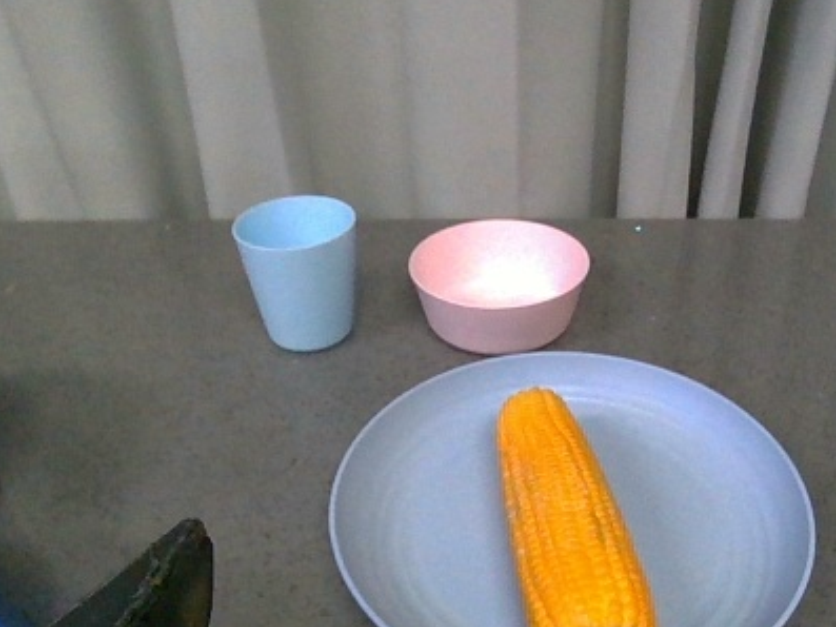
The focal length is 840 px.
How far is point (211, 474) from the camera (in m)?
0.448
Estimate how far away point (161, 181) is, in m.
0.725
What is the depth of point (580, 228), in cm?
69.1
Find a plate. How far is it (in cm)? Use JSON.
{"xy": [708, 489], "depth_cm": 42.1}
